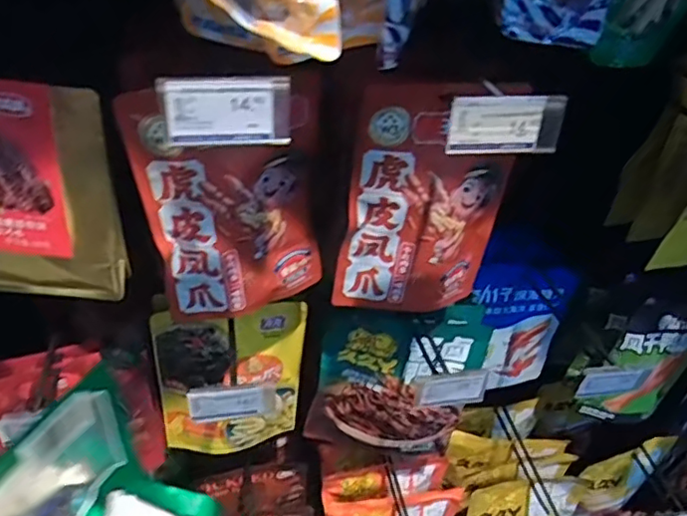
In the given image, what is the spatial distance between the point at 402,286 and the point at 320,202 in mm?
121

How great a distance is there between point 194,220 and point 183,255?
0.140 ft

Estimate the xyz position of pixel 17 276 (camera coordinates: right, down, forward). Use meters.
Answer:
(-0.297, 0.017, 0.538)

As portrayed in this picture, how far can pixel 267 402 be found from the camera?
57.1 centimetres

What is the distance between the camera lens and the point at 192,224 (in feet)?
1.717

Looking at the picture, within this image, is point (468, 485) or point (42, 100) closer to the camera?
point (42, 100)

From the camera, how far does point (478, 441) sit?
0.970 m

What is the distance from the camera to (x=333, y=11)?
0.371 meters

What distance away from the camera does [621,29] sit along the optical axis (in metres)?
0.470

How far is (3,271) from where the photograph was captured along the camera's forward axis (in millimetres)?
536

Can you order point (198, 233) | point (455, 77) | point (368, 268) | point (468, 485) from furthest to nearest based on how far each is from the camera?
point (468, 485) → point (455, 77) → point (368, 268) → point (198, 233)

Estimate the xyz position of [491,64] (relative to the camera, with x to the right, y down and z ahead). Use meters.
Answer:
(0.156, -0.205, 0.625)

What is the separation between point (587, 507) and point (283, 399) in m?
0.616

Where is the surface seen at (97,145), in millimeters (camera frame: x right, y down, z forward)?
(-196, -89, 472)

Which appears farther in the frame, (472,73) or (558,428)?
(558,428)

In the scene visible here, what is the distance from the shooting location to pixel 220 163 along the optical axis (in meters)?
0.495

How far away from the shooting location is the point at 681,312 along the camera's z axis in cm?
79.6

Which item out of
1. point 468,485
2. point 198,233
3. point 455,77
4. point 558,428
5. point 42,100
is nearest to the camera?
point 42,100

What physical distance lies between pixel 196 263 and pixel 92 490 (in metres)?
0.259

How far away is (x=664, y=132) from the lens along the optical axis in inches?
25.38

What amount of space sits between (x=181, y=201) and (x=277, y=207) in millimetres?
91

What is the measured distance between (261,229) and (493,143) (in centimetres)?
23.4
